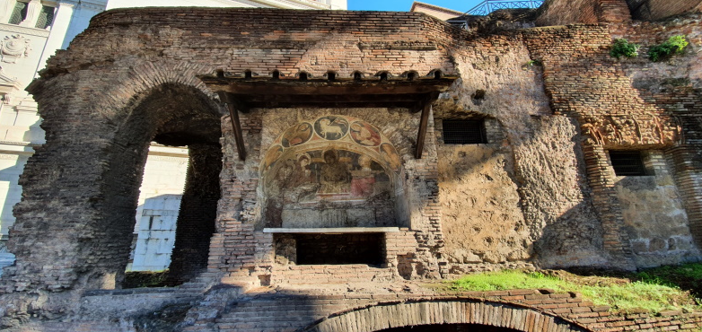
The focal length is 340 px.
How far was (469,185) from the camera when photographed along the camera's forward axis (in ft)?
19.5

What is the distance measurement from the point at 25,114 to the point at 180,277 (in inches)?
462

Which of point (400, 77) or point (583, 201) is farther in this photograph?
point (583, 201)

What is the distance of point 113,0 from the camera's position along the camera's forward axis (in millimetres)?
14285

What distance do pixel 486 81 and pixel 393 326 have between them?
4901 millimetres

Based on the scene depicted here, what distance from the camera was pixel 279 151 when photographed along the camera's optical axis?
5938mm

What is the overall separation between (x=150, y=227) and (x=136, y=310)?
34.6 ft

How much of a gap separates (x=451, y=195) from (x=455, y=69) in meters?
2.44

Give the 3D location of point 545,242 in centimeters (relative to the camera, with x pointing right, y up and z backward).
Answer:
(328, -129, -570)

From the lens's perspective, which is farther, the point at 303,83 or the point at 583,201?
the point at 583,201

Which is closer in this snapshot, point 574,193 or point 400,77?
point 400,77

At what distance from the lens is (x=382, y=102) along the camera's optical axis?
5651 millimetres

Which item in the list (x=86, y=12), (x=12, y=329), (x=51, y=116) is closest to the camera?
(x=12, y=329)

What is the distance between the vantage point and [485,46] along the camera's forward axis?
6915 mm

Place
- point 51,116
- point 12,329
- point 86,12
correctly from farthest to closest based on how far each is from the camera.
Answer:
point 86,12 > point 51,116 > point 12,329

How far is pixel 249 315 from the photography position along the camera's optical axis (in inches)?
158

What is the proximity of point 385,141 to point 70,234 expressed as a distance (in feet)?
17.0

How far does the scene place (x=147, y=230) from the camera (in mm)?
13842

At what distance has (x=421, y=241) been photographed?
17.2 feet

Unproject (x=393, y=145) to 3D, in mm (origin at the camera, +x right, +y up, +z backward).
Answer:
(733, 347, -5788)

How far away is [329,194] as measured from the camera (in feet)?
20.1

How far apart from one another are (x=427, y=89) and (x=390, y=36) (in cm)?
214

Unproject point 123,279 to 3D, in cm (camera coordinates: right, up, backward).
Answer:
(-413, -206, -610)
